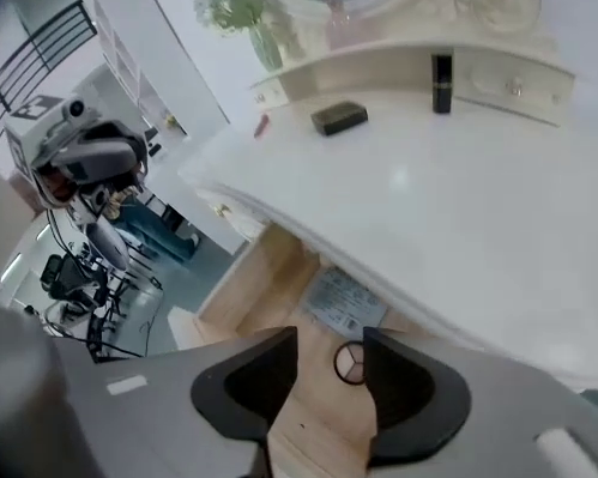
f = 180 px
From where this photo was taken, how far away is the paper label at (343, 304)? approx. 21.6 centimeters
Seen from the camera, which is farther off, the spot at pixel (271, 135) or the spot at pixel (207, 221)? the spot at pixel (207, 221)
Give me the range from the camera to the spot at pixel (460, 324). approx. 6.3 centimeters
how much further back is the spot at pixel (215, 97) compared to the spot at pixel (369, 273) approx. 75.8 centimeters
